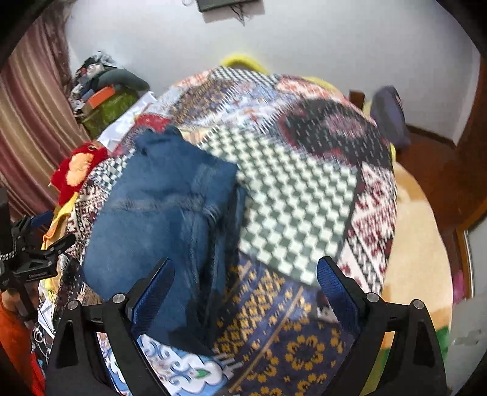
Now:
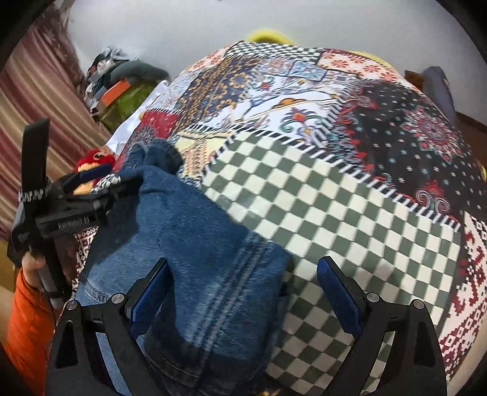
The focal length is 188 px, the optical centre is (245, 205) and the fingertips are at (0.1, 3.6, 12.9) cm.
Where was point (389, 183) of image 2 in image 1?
[303, 148]
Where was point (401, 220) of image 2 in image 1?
[311, 165]
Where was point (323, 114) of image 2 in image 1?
[268, 117]
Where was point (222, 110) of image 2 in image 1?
[207, 115]
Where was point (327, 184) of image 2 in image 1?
[266, 149]
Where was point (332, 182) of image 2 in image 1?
[269, 148]
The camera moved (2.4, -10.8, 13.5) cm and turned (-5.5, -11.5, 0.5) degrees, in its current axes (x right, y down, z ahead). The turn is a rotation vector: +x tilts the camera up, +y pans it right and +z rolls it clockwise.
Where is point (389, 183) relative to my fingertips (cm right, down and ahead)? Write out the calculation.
In image 1: (303, 148)
Lens distortion: large, but it mostly cancels out here
Without the rotation = (303, 148) rotated by (5.5, 11.5, -0.5) degrees = (350, 121)
Shift in y = 121 - 183 = -62 px
Pixels from centre = 121 - 205 = -84 px
Depth = (focal length * move down - pixels from centre * move ahead) / shift = (188 * (-10.8) - (-84) * 13.5) / (-62) = (-2030.4 - (-1134)) / (-62) = -896.4 / (-62) = 14.5 cm
Right of the camera: about 14.3 cm
Down from the camera: about -2.2 cm
Offset = (right, down, depth) - fingertips = (14.3, -2.2, 14.5) - (0.1, 3.6, 12.9) = (14.2, -5.8, 1.6) cm
Would the fingertips close on that exact spot? no
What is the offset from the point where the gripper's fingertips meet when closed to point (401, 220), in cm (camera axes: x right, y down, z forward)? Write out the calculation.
In image 1: (311, 165)
Lens distortion: too large to triangulate
Depth: about 12.2 cm
Right of the camera: about 13.8 cm
Down from the camera: about 1.3 cm
Offset = (right, down, depth) - fingertips = (13.8, 1.3, 12.2) - (0.1, 3.6, 12.9) = (13.7, -2.3, -0.7) cm
Would the fingertips close on that exact spot? no
